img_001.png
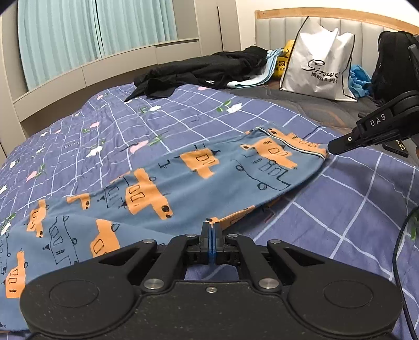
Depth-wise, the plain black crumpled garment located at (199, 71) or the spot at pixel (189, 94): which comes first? spot at pixel (189, 94)
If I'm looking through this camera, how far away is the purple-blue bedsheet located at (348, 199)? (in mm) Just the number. 187
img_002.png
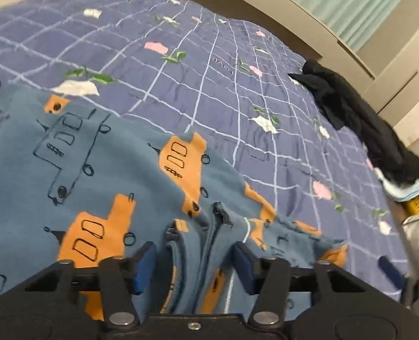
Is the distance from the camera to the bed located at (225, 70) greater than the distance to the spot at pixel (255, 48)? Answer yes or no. No
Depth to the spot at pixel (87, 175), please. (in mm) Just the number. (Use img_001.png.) 329
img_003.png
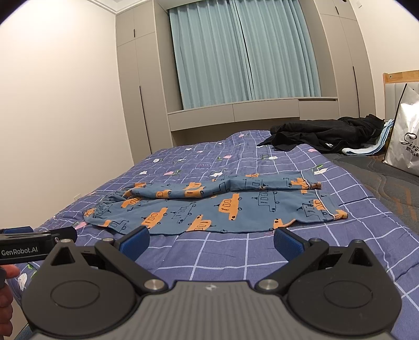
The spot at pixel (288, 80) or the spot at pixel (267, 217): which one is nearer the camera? spot at pixel (267, 217)
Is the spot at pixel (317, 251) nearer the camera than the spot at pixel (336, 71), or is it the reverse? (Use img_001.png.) spot at pixel (317, 251)
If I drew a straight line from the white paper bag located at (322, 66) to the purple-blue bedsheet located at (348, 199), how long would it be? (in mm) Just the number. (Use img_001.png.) 631
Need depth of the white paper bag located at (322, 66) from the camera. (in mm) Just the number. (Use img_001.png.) 550
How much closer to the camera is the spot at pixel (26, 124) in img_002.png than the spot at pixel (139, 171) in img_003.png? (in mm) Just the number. 857
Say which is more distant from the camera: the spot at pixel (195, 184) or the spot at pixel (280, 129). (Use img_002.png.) spot at pixel (280, 129)
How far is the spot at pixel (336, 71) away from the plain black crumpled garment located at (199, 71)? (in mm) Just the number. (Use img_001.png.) 618
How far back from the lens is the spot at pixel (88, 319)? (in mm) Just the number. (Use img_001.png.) 38
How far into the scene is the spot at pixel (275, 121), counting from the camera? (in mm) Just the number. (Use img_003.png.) 1892
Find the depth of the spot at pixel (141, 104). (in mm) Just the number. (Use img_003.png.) 2014
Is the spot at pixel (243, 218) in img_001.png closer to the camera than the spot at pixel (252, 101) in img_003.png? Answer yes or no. Yes
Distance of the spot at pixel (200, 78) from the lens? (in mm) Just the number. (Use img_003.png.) 2241
